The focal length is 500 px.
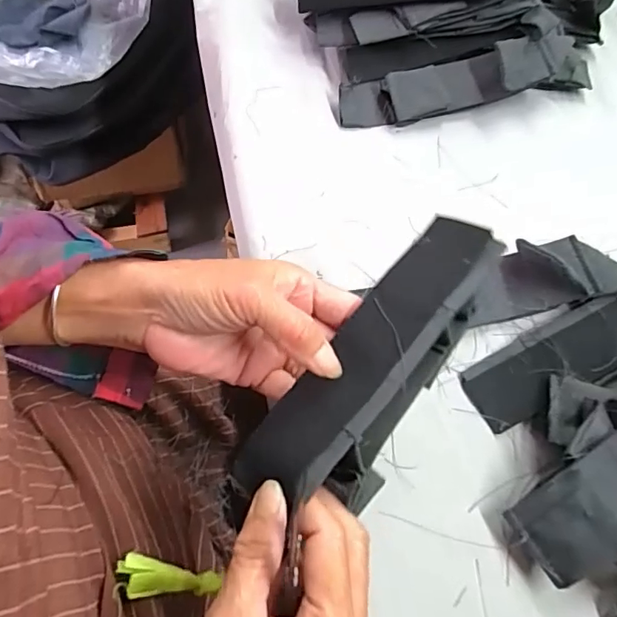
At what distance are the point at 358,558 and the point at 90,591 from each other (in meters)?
0.137

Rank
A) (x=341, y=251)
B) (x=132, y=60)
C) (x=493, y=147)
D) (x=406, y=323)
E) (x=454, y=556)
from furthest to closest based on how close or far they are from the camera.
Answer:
(x=132, y=60)
(x=493, y=147)
(x=341, y=251)
(x=454, y=556)
(x=406, y=323)

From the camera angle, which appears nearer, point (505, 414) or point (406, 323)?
point (406, 323)

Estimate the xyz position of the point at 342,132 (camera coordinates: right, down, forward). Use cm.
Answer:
(3.1, -16.5, 44.7)

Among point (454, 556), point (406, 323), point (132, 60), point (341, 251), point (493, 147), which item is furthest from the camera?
point (132, 60)

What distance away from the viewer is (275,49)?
0.476m

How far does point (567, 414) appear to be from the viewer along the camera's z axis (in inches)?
14.18

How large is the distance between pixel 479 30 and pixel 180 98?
0.553 metres

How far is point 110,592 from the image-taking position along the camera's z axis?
0.905ft

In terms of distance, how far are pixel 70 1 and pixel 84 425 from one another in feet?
2.611

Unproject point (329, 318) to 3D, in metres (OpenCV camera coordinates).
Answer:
(0.010, 0.002, 0.288)

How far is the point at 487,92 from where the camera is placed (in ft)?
1.500

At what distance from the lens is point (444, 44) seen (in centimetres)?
45.6

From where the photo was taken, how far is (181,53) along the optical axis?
786 millimetres

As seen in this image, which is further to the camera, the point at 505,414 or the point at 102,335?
the point at 505,414

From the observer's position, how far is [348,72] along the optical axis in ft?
1.499

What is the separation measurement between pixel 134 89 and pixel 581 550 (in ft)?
2.692

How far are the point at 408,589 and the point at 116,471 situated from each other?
0.620ft

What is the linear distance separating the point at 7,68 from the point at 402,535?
2.566 ft

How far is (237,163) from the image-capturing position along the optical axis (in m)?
0.430

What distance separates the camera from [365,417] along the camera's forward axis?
0.252 meters

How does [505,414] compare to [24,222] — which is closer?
[24,222]

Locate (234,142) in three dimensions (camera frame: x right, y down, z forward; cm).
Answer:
(-6.7, -15.3, 43.1)
